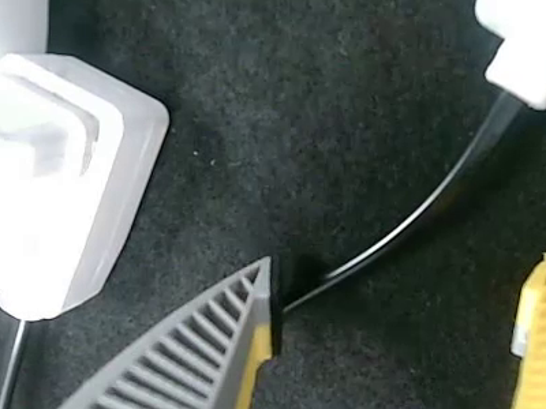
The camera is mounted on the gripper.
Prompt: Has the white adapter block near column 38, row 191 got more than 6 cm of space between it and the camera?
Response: Yes.

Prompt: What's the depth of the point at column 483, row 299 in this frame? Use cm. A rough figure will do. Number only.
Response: 12

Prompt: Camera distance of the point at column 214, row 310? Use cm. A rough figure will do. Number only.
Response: 11

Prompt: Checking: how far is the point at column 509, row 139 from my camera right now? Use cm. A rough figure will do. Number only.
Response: 11

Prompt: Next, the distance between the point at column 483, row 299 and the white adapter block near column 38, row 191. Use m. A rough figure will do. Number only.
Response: 0.09

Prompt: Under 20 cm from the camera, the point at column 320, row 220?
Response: Yes.

